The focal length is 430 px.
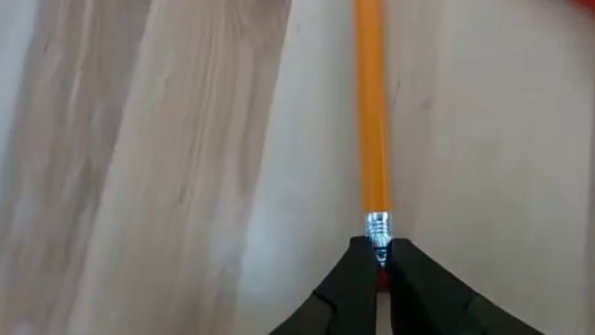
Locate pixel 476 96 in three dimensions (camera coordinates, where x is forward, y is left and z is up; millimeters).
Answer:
(118, -51, 20)

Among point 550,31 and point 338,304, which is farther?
point 550,31

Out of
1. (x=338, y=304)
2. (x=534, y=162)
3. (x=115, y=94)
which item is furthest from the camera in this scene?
(x=115, y=94)

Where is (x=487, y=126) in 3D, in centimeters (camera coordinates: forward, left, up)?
(11.6, -5.3, 1.2)

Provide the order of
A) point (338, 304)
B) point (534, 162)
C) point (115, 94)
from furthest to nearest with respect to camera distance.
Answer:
point (115, 94)
point (534, 162)
point (338, 304)

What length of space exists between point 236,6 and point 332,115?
0.046 metres

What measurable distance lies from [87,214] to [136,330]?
3.7cm

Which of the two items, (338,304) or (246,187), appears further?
(246,187)

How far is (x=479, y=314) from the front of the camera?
0.208 ft

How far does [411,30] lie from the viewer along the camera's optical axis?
0.125m

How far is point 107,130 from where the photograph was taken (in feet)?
0.450

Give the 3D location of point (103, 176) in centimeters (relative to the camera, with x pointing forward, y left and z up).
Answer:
(13.4, 5.7, -0.3)

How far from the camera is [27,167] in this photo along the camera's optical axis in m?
0.140

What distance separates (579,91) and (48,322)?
0.164 meters

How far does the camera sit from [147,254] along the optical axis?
0.417ft

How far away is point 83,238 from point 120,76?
0.050m

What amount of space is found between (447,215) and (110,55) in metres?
0.113

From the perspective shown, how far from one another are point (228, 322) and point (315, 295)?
5.4cm

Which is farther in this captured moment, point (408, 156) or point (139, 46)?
point (139, 46)

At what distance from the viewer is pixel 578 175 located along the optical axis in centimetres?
10.9

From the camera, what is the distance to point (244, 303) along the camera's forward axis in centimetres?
11.9

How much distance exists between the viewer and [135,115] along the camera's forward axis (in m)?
0.136

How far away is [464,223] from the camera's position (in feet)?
0.368
